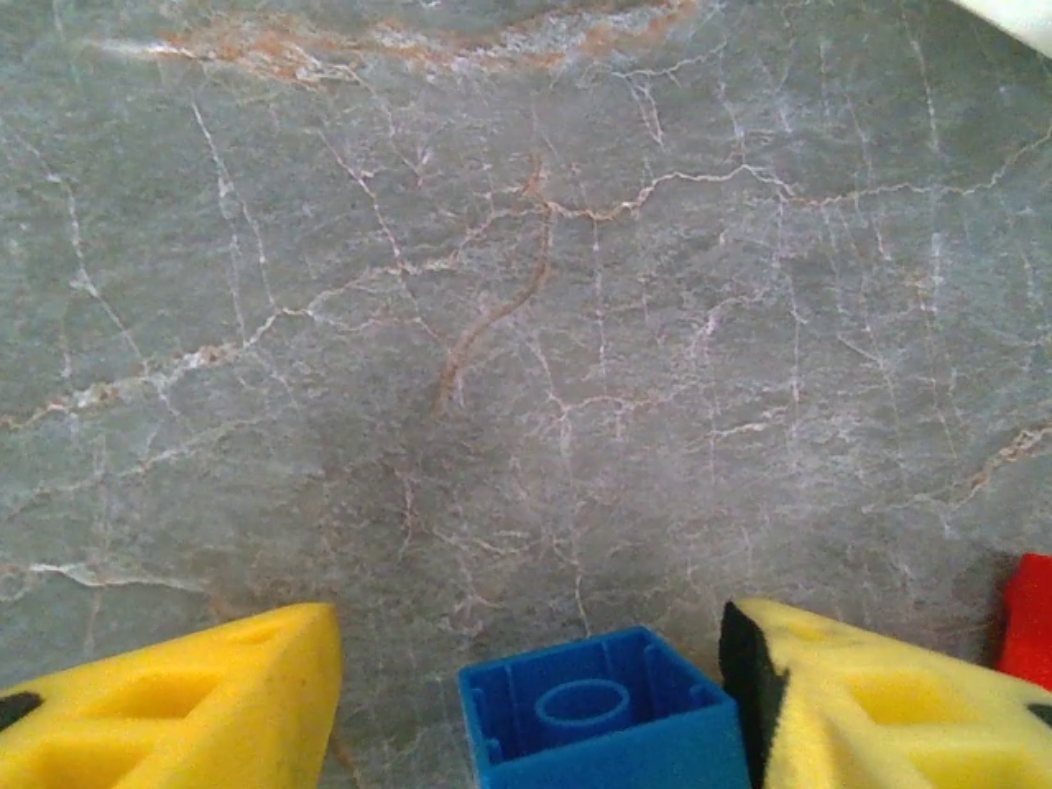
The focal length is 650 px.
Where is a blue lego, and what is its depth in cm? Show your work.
Location: (612, 710)
Edge pixels: (464, 707), (735, 707)
Size in the image = 735 − 464 = 271 px
True size ≈ 3.3 cm
Distance = focal length × true size / size in the image = 650 × 3.3 / 271 = 7.9 cm
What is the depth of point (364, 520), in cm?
10.0
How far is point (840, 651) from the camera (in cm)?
7.3
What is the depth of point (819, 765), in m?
0.063
